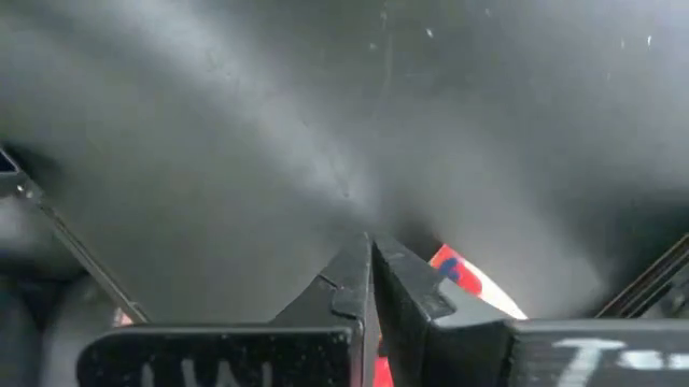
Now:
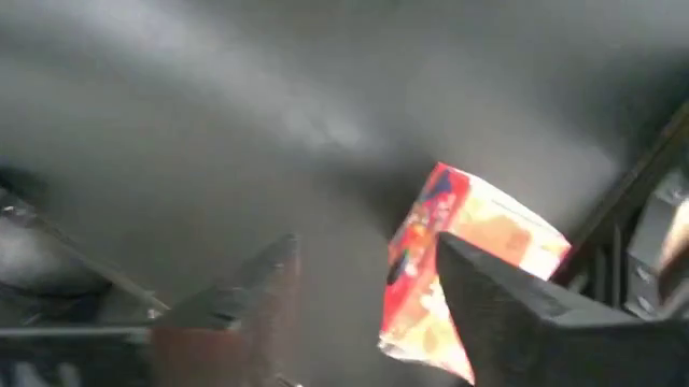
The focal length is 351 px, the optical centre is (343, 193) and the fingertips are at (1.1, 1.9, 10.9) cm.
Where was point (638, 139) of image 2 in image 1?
[632, 262]
